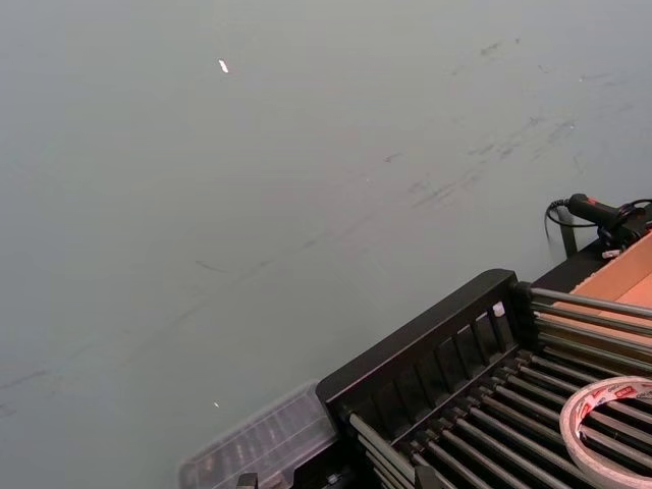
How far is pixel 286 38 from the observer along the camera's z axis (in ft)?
1.233

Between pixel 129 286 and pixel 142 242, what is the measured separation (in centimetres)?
4.9

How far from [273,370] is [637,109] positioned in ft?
2.160

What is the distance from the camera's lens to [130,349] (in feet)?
1.420

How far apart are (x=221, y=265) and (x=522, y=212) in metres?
0.420

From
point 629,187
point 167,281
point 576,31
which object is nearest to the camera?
point 167,281

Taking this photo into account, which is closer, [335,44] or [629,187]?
[335,44]

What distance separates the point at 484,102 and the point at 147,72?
1.239 feet

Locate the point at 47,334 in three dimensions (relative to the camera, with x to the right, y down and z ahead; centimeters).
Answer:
(-28.5, 9.1, 40.5)

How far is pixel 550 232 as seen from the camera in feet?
1.992

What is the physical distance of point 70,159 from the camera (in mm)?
360

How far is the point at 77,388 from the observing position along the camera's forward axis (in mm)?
427

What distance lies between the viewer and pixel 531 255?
60.4 cm

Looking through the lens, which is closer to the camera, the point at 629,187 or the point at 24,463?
the point at 24,463

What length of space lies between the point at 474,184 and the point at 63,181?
46.0cm

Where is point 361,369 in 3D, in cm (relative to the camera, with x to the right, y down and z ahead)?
(3.0, 11.8, 38.1)

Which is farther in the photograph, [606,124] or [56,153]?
[606,124]

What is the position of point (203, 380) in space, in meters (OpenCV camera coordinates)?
(-0.146, 0.157, 0.466)

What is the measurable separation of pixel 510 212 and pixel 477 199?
2.68 inches

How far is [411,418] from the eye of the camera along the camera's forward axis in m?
0.399

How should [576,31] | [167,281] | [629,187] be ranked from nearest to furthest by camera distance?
[167,281]
[576,31]
[629,187]

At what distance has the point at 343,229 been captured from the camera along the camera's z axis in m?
0.473

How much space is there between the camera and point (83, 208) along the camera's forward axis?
0.378m
